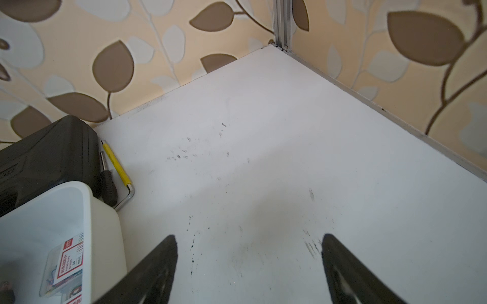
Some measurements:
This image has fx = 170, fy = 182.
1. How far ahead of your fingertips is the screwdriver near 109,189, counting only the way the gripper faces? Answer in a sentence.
It's 15.7 centimeters.
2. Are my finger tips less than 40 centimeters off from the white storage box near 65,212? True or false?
true
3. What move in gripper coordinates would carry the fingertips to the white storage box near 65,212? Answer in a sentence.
Shift 24.7 centimeters to the left, 8.6 centimeters down and 10.4 centimeters forward.
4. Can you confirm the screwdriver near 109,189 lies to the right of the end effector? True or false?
false
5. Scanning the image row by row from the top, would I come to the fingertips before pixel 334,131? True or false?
False.
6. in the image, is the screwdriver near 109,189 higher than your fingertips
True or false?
True.
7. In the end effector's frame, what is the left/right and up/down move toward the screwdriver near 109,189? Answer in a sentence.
To center the screwdriver near 109,189 on the tool axis, the gripper moves 22.9 centimeters to the left and 9.2 centimeters down.
